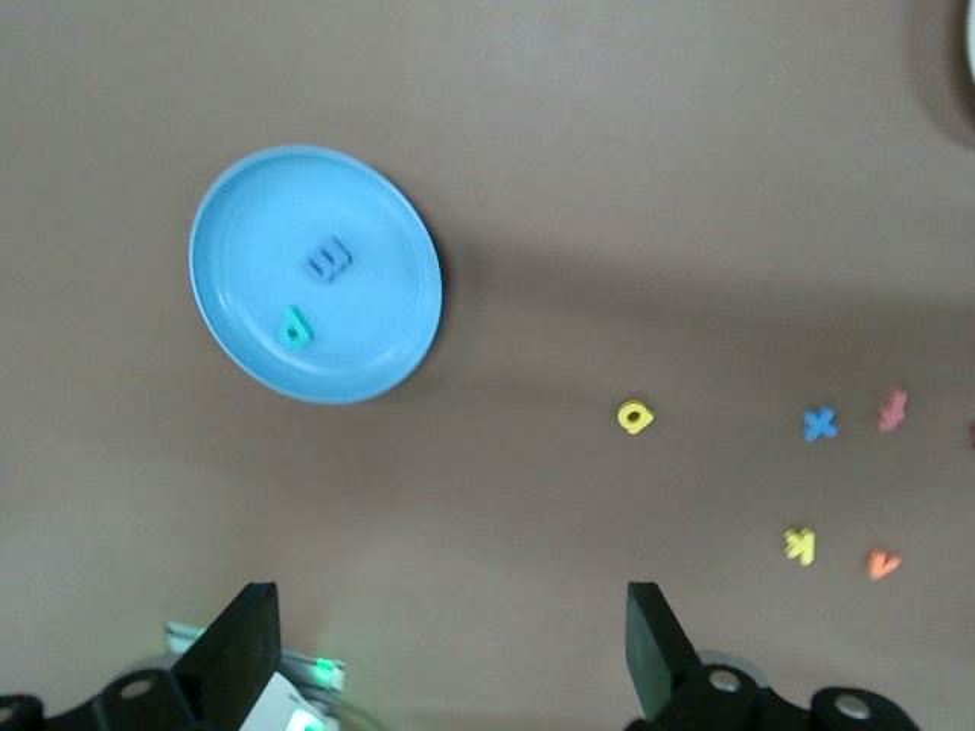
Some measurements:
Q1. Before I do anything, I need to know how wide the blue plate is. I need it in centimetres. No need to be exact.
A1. 20 cm

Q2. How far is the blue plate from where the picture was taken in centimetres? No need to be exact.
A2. 46 cm

